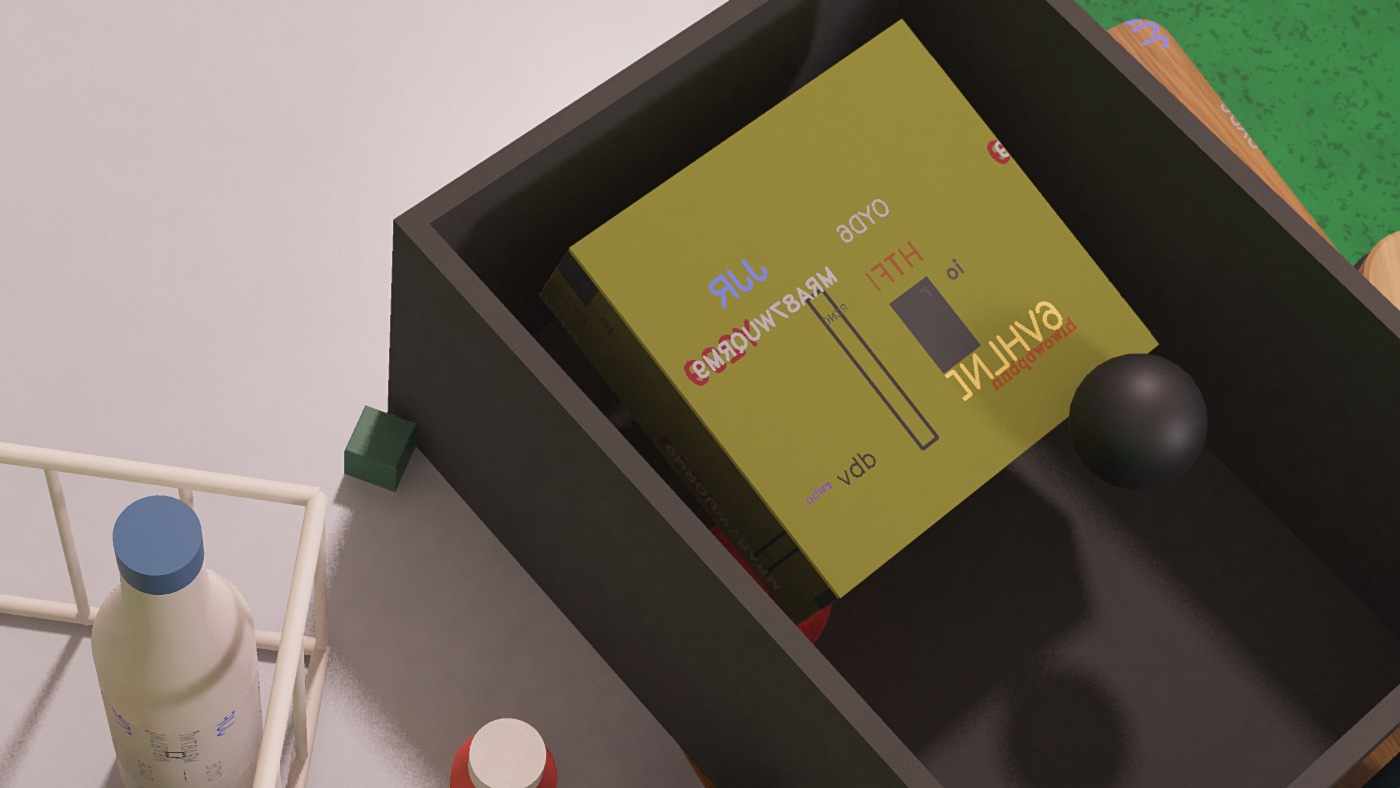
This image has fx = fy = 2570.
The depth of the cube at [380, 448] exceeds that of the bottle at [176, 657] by 205 mm.
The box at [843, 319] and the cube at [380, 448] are 221 mm apart.
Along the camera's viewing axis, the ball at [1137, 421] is 1024 mm out.
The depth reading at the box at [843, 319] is 1052 mm.
